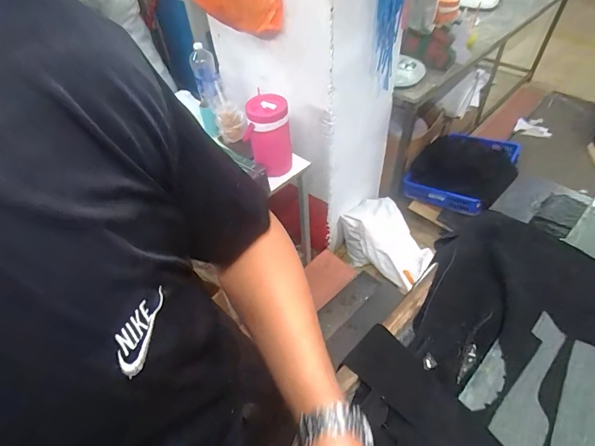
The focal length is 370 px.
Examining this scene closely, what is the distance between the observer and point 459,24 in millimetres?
1806

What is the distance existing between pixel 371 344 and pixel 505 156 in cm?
198.7

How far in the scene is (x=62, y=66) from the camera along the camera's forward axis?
177mm

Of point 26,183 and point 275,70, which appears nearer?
point 26,183

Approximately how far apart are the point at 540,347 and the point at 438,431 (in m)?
0.204

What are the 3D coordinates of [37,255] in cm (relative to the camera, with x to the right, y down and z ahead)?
(-11.4, 1.4, 16.1)

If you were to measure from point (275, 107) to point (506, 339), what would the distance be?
36.86 inches

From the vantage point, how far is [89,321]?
6.98 inches

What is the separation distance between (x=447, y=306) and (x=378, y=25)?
3.548 feet

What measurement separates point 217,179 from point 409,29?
176.9 centimetres

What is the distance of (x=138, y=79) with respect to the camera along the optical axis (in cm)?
21.2

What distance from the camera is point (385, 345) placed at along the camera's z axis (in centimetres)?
56.1

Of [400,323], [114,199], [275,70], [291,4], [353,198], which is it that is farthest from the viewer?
[353,198]

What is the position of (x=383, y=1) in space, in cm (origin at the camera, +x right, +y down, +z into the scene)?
(29.0, -74.7, 124.4)

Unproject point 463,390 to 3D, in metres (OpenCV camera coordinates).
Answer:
(0.229, 0.231, 0.508)

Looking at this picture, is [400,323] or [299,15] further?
[299,15]

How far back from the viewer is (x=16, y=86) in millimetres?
165

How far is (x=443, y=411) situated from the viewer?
493 mm

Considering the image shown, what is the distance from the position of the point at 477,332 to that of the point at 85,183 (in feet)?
1.937

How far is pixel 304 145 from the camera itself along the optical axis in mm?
1636

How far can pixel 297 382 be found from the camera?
304mm

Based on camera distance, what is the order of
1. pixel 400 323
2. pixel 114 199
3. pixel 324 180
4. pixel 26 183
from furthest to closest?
pixel 324 180 → pixel 400 323 → pixel 114 199 → pixel 26 183

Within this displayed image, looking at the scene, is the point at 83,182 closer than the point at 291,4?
Yes
